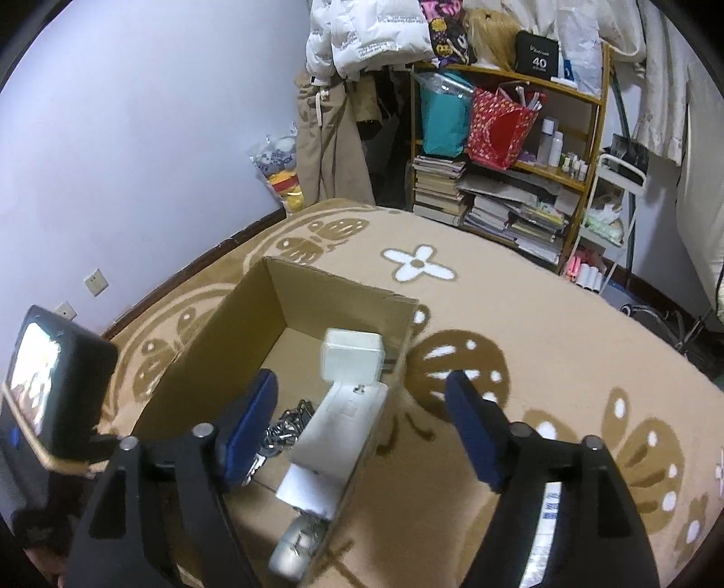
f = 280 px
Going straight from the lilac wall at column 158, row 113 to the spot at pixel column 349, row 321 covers 108.4 cm.
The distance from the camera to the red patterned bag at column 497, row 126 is 64.8 cm.
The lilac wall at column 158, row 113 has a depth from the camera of 64.0 cm.
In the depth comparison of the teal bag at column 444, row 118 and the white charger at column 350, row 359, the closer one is the white charger.
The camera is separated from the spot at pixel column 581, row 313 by 30.9 cm.
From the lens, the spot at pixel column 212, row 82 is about 72.1 cm away.
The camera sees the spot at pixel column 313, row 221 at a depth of 53.0 cm.
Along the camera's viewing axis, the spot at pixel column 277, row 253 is 45.6 cm out.
